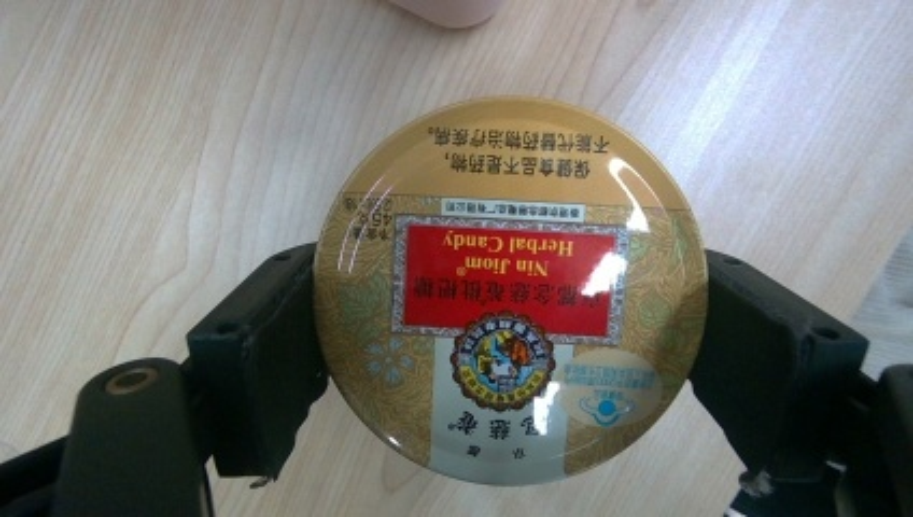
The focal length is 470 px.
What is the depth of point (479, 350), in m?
0.082
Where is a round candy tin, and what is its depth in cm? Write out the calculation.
Pixel: (511, 268)
Opposite edges: (317, 290), (705, 290)
Apparent size = 705 - 317 = 388 px
Real size ≈ 6.9 cm
Distance from the camera = focal length * real size / apparent size = 470 * 6.9 / 388 = 8.4 cm
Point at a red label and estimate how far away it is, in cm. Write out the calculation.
Pixel: (481, 270)
Opposite edges: (403, 274), (612, 285)
Apparent size = sqrt((612 - 403)^2 + (285 - 274)^2) = 209 px
Real size ≈ 3.6 cm
Distance from the camera = focal length * real size / apparent size = 470 * 3.6 / 209 = 8.1 cm
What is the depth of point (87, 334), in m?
0.203
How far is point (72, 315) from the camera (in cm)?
20.3
